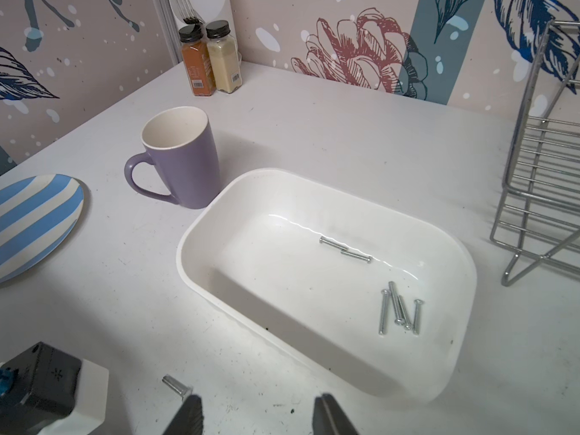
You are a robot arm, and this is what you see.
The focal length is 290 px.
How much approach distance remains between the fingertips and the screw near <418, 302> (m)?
Estimated 0.166 metres.
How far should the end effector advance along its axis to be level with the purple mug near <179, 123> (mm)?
Roughly 326 millimetres ahead of the tips.
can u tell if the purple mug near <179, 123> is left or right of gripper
Easy: left.
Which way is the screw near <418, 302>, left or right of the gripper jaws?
I'd say right.
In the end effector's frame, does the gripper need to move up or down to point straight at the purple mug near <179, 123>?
Shift up.
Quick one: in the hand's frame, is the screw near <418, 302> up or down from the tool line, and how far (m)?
The gripper should go 0.085 metres down.
